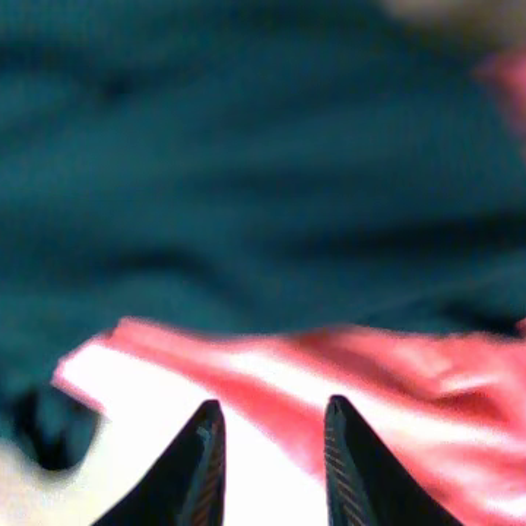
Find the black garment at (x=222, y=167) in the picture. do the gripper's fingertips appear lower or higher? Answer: Lower
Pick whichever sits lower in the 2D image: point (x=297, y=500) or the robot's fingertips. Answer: Point (x=297, y=500)
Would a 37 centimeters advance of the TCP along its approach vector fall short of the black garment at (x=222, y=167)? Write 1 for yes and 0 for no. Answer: 0
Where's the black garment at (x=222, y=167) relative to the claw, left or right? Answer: Left
